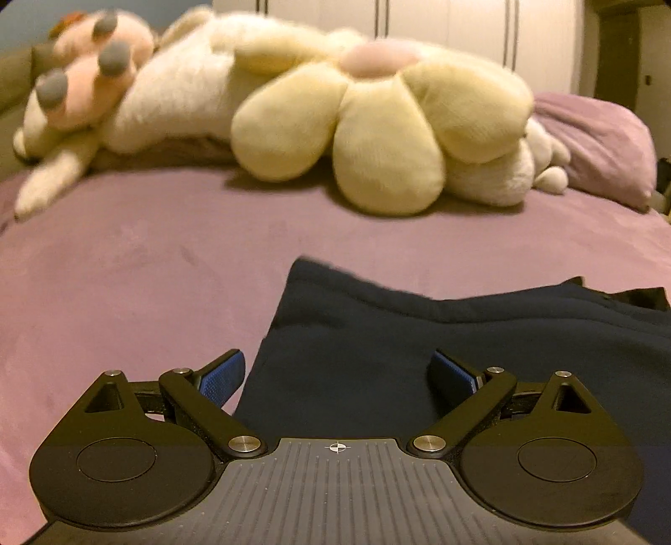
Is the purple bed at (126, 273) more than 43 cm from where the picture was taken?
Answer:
no
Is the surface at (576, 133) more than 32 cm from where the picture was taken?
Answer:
yes
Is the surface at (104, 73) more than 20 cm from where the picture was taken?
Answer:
yes
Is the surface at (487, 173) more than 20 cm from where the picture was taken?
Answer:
yes
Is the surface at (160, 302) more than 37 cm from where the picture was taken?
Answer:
no
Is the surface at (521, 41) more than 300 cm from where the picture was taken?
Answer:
no
